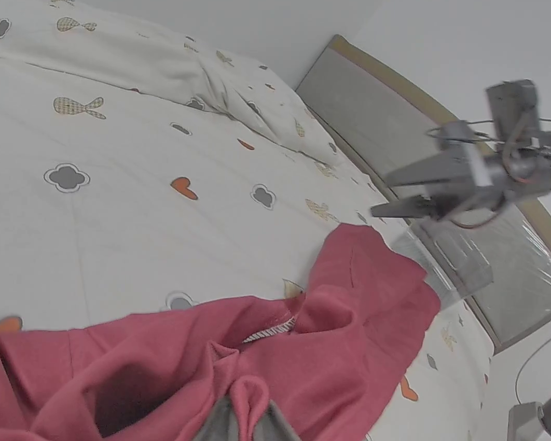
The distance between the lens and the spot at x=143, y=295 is 0.199 metres.
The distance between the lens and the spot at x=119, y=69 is 0.443 metres.
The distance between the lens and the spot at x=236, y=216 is 0.356 metres.
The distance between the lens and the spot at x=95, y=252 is 0.198 metres.
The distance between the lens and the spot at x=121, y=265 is 0.205 metres.
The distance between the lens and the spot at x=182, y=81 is 0.529 metres.
